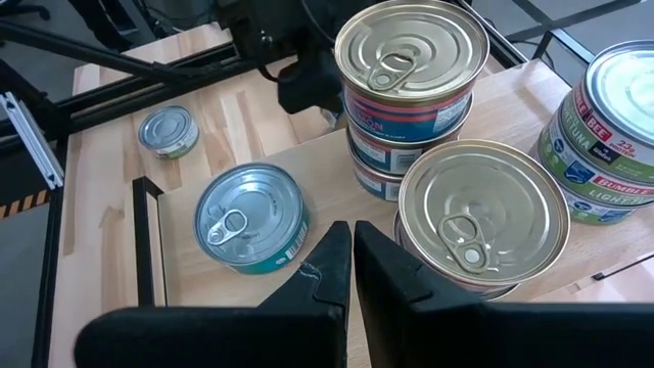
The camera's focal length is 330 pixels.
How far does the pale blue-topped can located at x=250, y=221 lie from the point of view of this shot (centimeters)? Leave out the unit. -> 25.1
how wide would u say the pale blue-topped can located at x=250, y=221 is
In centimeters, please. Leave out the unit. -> 9.0
